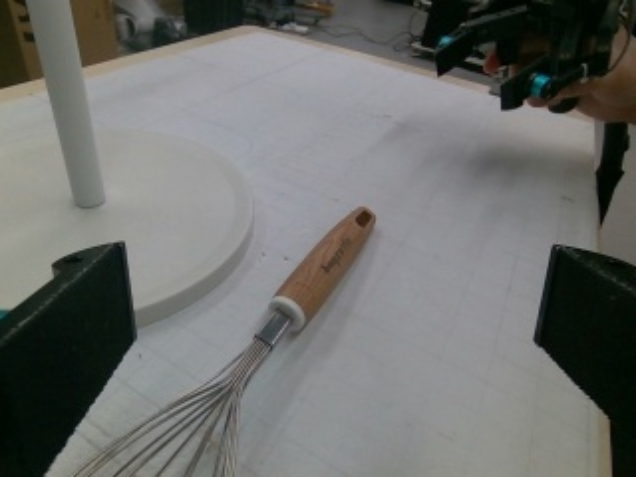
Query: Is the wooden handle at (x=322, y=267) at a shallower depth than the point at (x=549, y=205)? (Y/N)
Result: Y.
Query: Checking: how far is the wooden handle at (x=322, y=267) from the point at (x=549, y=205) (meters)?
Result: 0.246m.
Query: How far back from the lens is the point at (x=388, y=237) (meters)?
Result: 0.304m.
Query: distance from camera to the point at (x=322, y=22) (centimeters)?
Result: 351.5cm.
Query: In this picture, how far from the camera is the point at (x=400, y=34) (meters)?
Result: 3.485m.
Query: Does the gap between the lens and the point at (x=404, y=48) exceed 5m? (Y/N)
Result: N.
